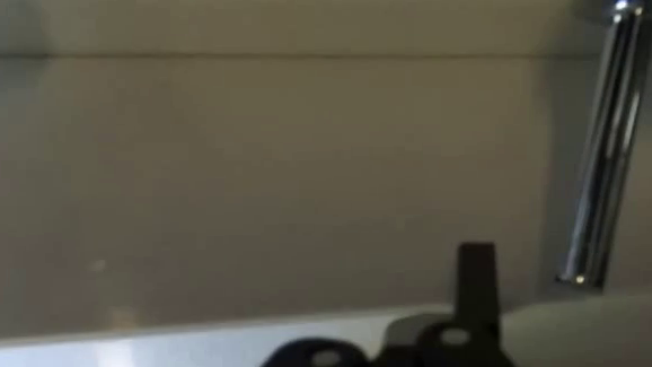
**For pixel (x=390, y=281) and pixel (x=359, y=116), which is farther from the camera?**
From the camera's viewpoint, the farther of pixel (x=390, y=281) and pixel (x=359, y=116) is pixel (x=359, y=116).

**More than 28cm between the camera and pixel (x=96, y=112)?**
Nope

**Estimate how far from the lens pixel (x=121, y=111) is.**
Looking through the camera, pixel (x=121, y=111) is about 21.4cm away.

